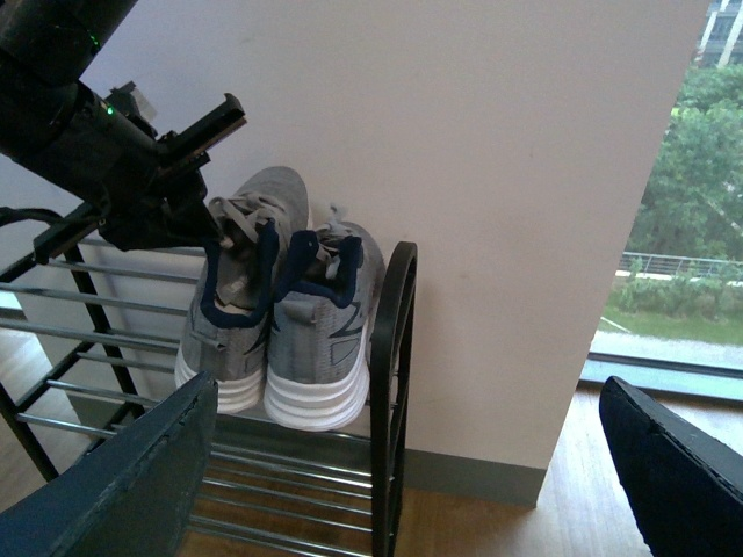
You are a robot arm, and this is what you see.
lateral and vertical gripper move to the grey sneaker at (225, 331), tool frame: 0.12 m left, 0.14 m down.
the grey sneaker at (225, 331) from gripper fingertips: 0.28 m.
